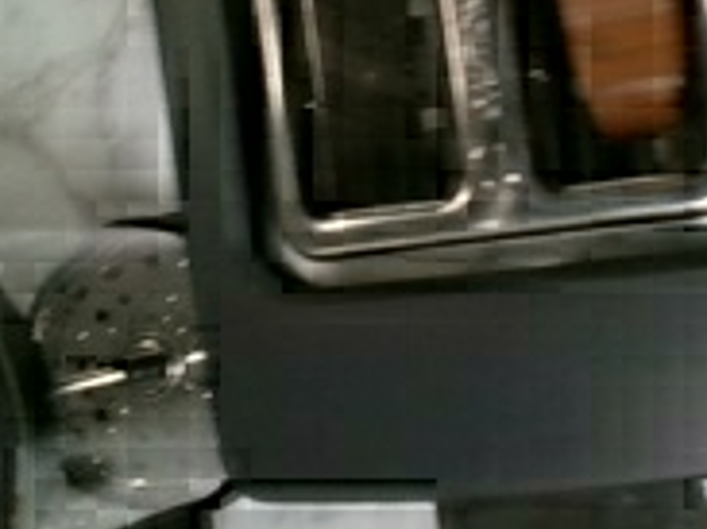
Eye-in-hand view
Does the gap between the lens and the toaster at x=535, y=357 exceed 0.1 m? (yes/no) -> yes
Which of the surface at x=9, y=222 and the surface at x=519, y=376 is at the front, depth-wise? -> the surface at x=519, y=376
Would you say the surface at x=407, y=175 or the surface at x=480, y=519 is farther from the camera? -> the surface at x=407, y=175
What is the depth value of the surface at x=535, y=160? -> 0.228 m
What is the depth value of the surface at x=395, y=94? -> 0.339 m
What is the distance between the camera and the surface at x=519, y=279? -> 0.226 m
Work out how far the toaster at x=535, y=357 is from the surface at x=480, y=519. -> 0.052 m
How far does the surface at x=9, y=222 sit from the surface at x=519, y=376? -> 0.294 m
